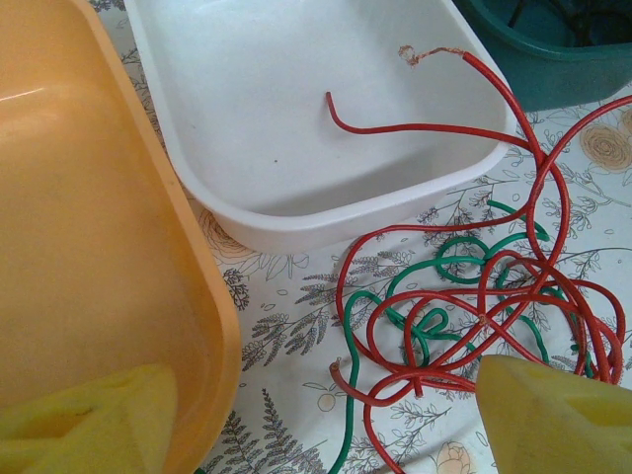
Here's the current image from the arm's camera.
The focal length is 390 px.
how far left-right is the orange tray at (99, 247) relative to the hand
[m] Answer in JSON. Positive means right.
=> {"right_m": -0.116}
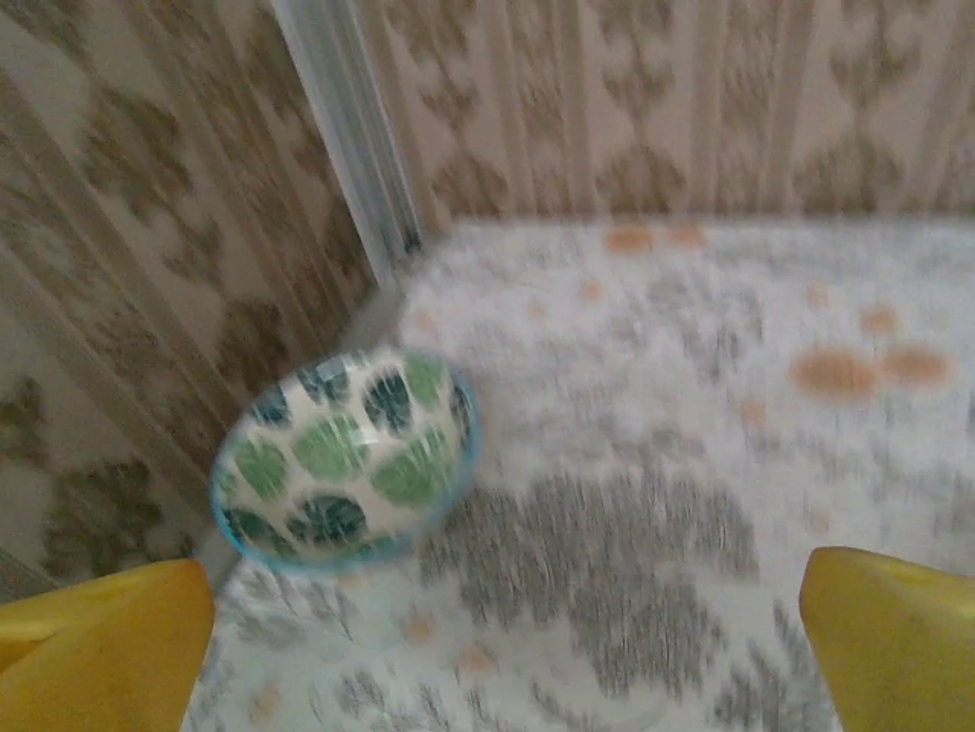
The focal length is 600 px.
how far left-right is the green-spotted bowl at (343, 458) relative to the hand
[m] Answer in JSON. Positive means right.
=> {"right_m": -0.081}
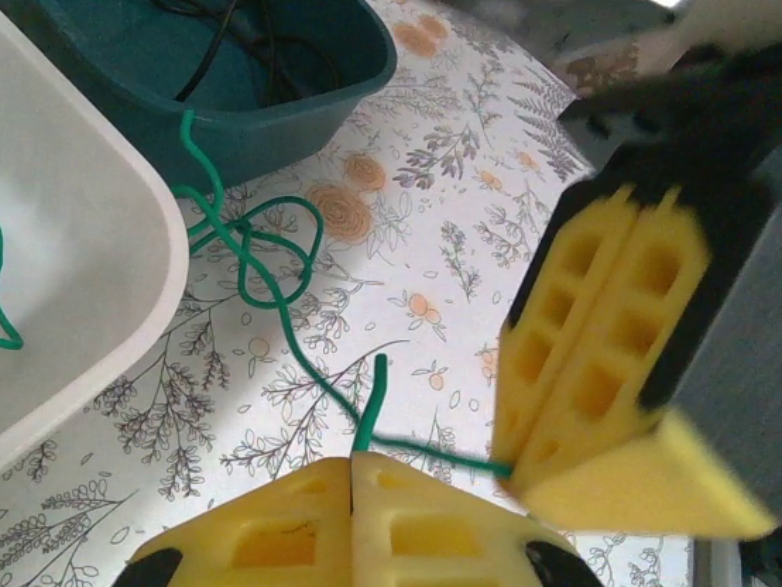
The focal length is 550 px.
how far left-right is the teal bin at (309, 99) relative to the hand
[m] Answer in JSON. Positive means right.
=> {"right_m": -0.016}
